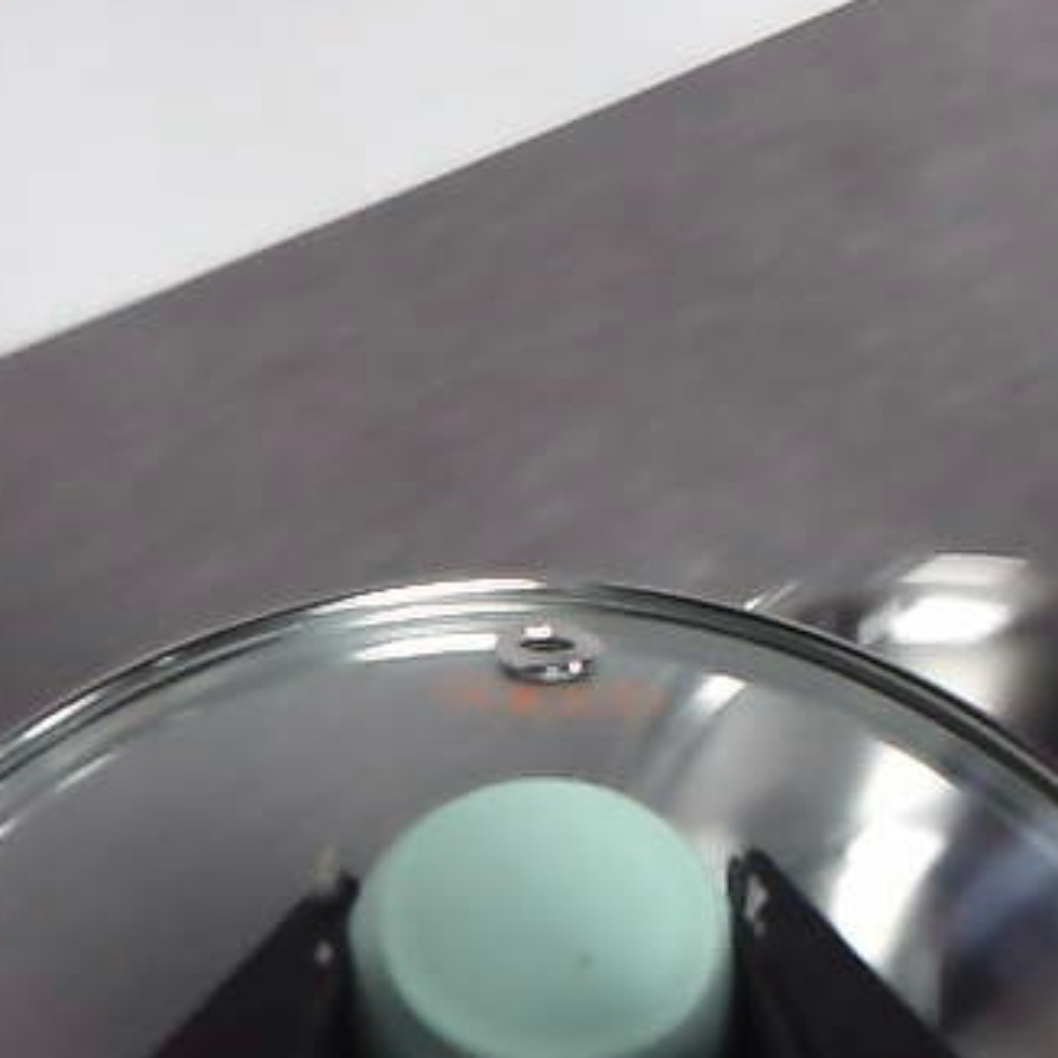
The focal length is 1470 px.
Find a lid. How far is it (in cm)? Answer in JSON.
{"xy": [27, 933], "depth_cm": 15.9}
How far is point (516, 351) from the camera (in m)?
0.639
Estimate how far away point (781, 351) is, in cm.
64.0
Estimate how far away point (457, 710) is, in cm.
17.9
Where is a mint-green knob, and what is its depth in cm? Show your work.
Position in the image: (538, 933)
Opposite edges: (360, 988), (726, 988)
Size in pixels = 726 - 360 = 366 px
Actual size ≈ 2.6 cm
Depth = focal length * actual size / size in pixels = 1470 * 2.6 / 366 = 10.4 cm
